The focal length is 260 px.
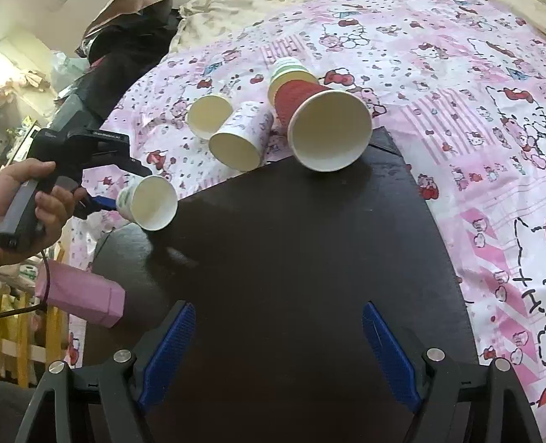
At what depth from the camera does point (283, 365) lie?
19.5 centimetres

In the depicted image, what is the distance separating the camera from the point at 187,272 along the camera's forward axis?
282 millimetres

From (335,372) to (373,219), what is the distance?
14.0 cm

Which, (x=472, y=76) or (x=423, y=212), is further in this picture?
(x=472, y=76)

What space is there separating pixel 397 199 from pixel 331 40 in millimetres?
354

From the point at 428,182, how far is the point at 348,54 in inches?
10.68

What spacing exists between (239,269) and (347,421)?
0.584 ft

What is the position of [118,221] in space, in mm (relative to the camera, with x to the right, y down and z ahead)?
(-269, -3, 391)

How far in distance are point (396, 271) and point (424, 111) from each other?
19.2 centimetres

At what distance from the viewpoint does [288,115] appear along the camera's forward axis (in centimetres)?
23.4

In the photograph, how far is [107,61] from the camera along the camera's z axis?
25.46 inches

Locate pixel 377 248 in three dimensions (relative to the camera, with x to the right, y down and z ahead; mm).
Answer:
(92, 23, 212)

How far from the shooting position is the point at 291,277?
23.1 centimetres

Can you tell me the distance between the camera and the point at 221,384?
20.6 centimetres

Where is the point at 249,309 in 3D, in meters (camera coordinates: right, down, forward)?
(-0.023, 0.083, 0.233)

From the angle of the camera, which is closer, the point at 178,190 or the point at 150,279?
the point at 150,279

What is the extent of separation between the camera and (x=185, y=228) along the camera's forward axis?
315 millimetres

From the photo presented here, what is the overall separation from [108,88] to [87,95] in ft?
0.38

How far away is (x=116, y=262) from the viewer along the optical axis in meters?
0.34

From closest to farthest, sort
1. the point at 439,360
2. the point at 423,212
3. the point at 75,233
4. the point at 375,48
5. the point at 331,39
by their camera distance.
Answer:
the point at 439,360 < the point at 423,212 < the point at 375,48 < the point at 331,39 < the point at 75,233

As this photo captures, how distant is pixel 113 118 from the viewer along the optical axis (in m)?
0.50

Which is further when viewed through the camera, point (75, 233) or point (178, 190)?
point (75, 233)

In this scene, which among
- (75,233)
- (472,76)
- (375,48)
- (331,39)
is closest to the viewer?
(472,76)
